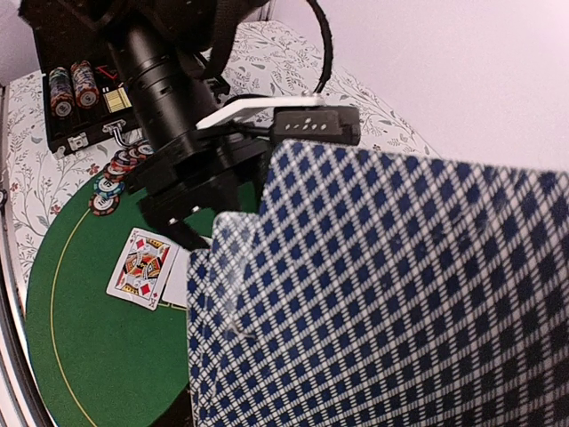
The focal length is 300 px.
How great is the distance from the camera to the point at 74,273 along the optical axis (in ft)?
0.895

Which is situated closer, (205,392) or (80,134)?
(205,392)

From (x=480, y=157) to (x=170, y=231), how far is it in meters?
0.542

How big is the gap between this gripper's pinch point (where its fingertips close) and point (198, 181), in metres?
0.116

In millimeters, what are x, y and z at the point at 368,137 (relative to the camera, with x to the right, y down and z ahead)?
(148, -134, 520)

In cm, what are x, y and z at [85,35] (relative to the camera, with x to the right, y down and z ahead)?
(-34.8, -30.7, 38.3)

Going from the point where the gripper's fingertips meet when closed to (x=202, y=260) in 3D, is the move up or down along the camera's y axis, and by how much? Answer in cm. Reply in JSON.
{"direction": "up", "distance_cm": 4.2}

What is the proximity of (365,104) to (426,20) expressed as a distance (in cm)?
21.6

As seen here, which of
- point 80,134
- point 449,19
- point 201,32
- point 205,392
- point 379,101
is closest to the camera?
point 205,392

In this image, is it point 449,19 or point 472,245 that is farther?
point 449,19

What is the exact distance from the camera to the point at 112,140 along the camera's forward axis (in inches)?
15.07

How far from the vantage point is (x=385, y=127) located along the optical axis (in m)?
0.553

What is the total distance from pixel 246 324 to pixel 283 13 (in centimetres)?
87.6

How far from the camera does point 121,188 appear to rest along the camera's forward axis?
33.6 centimetres

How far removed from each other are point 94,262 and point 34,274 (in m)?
0.081

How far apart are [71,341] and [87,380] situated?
0.143ft

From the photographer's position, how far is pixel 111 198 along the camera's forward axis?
329 millimetres

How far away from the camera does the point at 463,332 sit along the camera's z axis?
0.037 m

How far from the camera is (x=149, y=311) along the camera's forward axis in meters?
0.278

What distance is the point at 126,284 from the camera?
0.284 meters

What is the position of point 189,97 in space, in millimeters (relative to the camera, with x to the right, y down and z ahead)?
(-62, -73, 179)

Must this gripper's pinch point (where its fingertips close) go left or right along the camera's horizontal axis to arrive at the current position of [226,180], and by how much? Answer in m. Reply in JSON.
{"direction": "left", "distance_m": 0.035}

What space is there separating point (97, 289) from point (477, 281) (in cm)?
33.7

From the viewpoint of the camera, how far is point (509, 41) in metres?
0.346

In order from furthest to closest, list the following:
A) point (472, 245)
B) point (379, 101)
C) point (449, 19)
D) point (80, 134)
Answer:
point (379, 101)
point (449, 19)
point (80, 134)
point (472, 245)

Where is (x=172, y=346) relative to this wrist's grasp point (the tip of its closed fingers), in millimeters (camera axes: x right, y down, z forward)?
(-114, 81, 172)

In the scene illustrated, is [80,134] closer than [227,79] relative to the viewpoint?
Yes
